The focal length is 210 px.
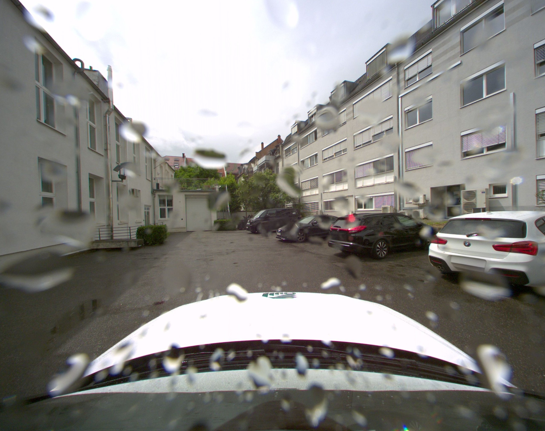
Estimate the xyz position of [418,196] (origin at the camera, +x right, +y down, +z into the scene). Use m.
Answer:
(10.20, -1.27, 14.18)

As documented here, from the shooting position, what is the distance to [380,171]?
57.8 ft

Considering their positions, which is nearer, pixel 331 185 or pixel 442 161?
pixel 442 161

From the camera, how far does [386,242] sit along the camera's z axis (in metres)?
6.71

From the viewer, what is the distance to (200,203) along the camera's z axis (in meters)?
21.3

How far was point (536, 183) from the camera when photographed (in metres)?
9.55

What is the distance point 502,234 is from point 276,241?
868 cm

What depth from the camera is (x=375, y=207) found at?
18129mm

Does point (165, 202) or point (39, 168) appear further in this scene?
point (165, 202)

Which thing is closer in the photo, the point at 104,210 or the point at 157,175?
the point at 104,210

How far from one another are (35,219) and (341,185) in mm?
21904

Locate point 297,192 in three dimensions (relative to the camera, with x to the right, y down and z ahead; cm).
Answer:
(385, -338, 3072)

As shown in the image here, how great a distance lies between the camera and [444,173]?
511 inches

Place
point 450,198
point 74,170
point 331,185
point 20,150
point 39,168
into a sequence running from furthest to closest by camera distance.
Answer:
1. point 331,185
2. point 450,198
3. point 74,170
4. point 39,168
5. point 20,150

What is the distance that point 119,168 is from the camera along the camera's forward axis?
11641mm

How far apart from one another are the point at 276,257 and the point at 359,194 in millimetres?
15290

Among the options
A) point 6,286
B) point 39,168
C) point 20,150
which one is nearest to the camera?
point 6,286

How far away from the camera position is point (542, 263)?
10.6 feet

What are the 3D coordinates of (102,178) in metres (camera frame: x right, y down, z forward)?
(-8.88, -1.90, 10.95)

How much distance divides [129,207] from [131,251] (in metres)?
6.85

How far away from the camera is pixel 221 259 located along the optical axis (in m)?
6.87

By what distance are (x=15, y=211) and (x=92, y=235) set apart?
4046 millimetres

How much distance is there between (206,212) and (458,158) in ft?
67.4
